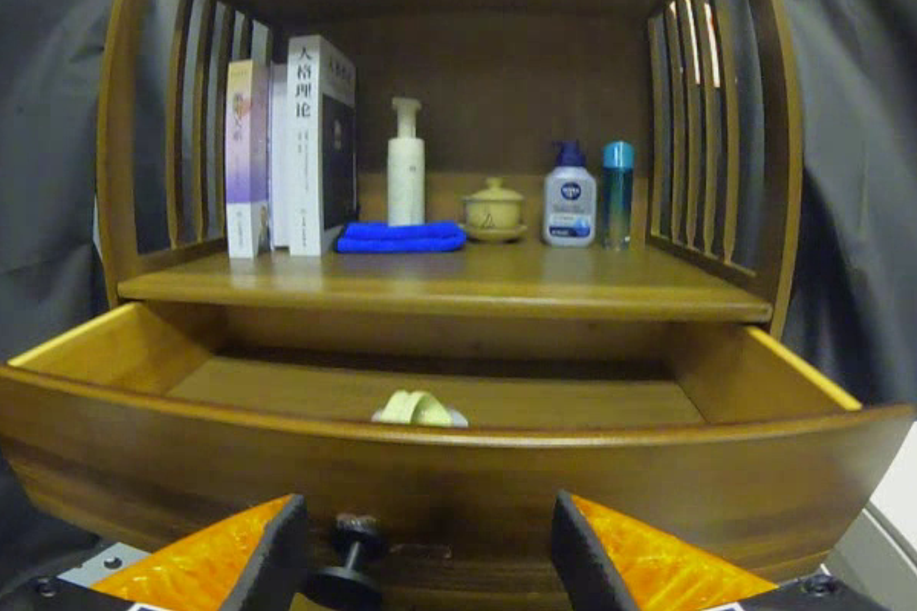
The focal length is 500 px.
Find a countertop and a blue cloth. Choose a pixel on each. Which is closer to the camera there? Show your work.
Countertop: at (521, 280), depth ≈ 38.7 cm
Blue cloth: at (399, 232), depth ≈ 52.5 cm
Comparison: 38.7 < 52.5
Answer: countertop
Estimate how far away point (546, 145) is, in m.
0.625
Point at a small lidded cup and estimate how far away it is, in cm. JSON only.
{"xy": [494, 210], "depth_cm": 56.7}
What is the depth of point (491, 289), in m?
0.356
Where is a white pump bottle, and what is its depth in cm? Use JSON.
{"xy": [405, 162], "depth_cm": 55.4}
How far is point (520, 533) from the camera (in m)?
0.168
